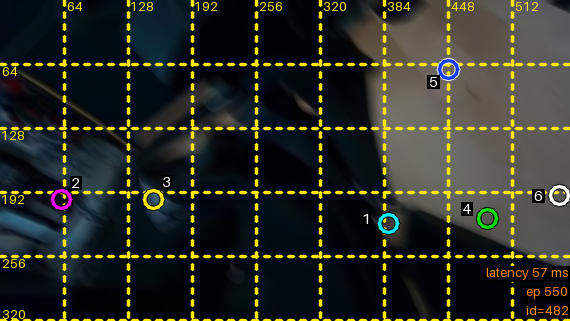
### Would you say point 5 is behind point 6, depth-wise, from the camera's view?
Yes.

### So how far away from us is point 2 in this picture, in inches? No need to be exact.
123in.

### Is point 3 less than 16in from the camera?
Yes.

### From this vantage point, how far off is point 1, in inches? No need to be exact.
10in.

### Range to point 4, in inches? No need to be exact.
8in.

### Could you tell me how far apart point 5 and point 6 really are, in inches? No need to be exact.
6in.

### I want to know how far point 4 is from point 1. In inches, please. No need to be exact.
3in.

